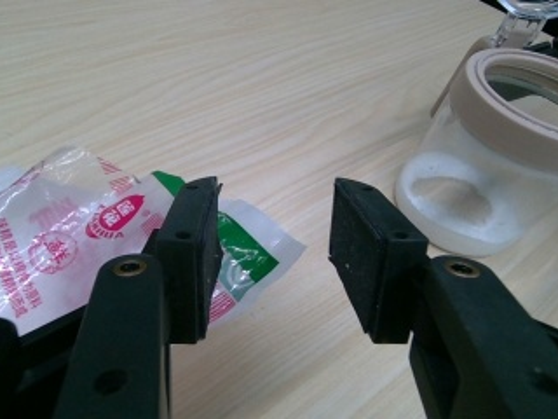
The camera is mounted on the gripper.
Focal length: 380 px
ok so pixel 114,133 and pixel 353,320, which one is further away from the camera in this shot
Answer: My answer is pixel 114,133.
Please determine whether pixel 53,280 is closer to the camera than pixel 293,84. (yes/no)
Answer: Yes.
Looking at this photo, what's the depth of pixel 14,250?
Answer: It's roughly 0.149 meters from the lens.
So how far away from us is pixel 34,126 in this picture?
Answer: 0.248 meters.
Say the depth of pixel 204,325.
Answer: Around 0.083 meters.
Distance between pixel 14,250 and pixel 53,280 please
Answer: Around 0.020 meters, point to point.
